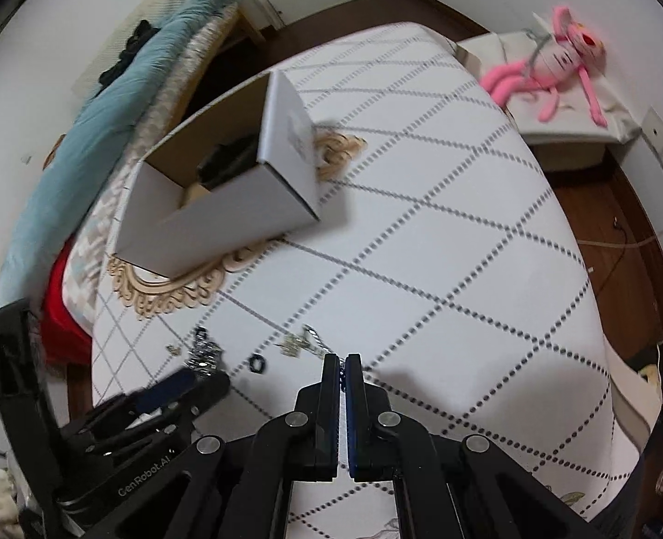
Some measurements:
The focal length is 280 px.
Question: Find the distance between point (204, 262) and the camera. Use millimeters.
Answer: 232

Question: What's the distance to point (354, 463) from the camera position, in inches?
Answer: 2.5

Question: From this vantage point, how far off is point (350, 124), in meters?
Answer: 0.224

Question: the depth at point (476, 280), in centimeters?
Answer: 14.5

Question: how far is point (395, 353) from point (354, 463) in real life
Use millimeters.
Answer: 92

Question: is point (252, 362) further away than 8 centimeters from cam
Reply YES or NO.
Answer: YES

